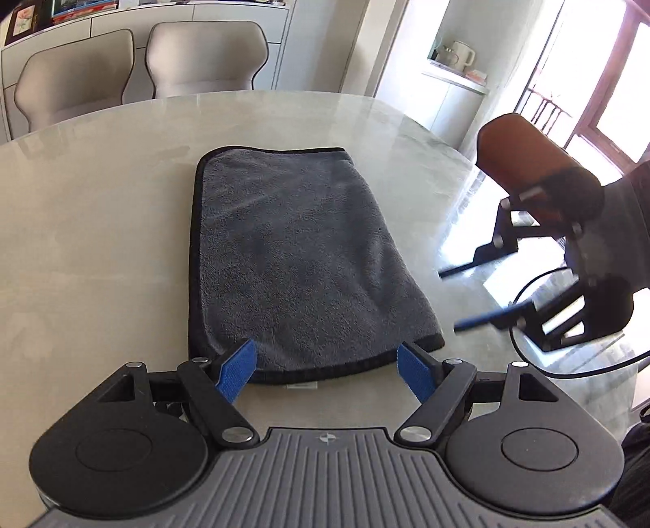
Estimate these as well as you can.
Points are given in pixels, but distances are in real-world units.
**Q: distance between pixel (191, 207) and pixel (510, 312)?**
about 31.2cm

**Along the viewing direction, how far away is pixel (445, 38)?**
about 158.9cm

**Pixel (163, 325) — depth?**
about 19.7cm

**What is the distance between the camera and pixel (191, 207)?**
about 28.3cm

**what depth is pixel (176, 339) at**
about 19.4cm

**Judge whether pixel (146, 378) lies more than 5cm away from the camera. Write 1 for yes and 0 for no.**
1

